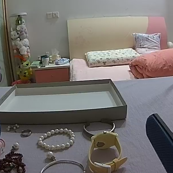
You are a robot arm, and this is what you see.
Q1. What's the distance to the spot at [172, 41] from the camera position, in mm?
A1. 2520mm

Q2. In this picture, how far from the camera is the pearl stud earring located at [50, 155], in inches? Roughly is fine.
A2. 11in

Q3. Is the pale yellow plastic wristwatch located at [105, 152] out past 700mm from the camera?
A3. no

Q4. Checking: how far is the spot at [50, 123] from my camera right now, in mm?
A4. 393mm

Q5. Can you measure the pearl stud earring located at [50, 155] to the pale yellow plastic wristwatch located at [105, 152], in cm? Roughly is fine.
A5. 10cm

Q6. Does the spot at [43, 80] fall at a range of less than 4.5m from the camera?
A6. yes

